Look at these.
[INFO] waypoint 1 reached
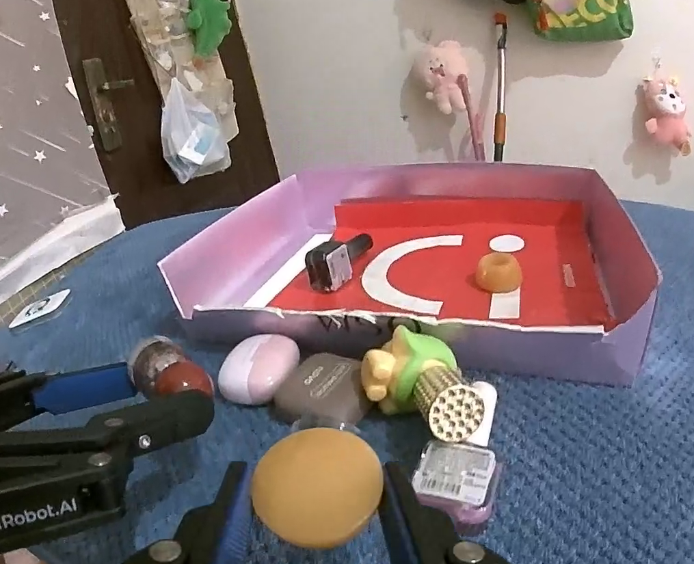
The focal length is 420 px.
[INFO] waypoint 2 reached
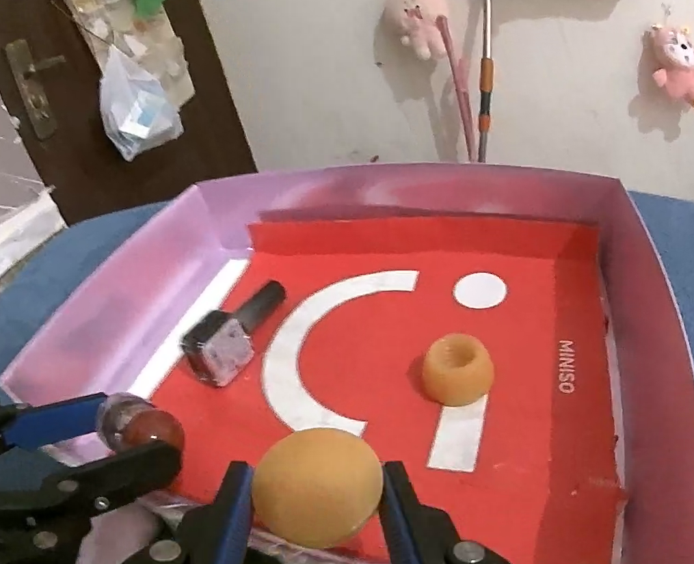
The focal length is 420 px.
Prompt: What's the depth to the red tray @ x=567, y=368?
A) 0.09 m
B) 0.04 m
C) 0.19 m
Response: C

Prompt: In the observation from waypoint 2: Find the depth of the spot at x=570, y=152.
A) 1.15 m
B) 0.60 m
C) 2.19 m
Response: A

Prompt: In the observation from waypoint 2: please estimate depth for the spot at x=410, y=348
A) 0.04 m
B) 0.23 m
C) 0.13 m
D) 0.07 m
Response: B

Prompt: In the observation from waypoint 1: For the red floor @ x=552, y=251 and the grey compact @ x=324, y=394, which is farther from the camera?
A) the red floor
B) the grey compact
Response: A

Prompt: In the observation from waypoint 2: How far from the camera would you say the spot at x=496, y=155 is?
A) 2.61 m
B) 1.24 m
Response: B

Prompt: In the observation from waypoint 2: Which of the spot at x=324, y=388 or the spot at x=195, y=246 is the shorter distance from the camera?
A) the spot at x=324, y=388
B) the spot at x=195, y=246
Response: A

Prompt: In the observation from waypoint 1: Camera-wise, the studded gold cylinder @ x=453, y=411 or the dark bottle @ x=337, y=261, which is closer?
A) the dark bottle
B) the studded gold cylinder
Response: B

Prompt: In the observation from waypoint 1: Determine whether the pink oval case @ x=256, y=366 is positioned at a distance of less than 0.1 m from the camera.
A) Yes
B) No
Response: B

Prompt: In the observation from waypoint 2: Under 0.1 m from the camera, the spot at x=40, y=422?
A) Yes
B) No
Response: B

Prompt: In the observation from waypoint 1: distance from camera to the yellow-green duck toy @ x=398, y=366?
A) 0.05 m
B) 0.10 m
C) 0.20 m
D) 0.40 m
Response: C

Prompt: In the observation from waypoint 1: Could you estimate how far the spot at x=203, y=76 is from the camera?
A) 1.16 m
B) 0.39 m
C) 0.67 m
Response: A

